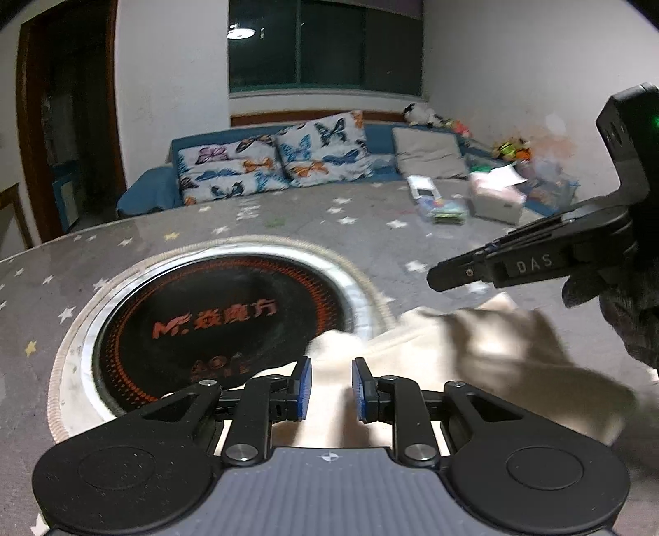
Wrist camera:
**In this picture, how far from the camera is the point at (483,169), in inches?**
Its depth is about 76.4 in.

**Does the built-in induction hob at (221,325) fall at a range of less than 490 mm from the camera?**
Yes.

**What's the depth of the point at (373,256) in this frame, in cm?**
That's 33.6 cm.

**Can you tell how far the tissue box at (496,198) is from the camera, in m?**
Somewhere near 0.435 m.

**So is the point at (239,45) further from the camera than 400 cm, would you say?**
No.

